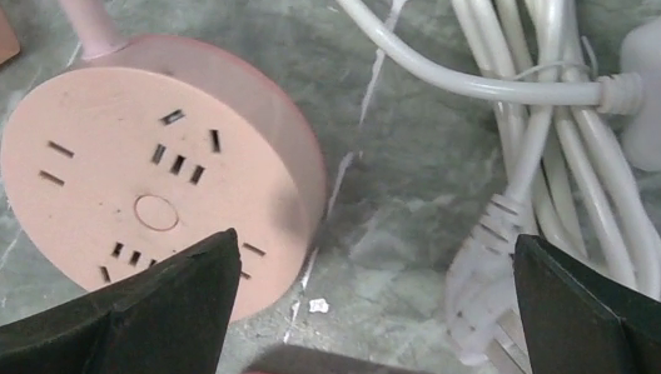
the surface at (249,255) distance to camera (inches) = 7.3
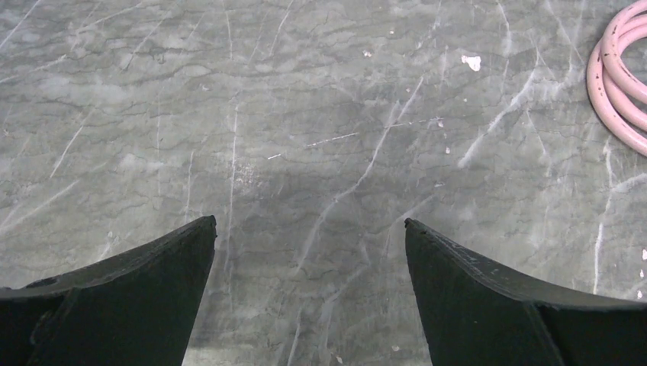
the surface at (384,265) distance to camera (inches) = 6.4
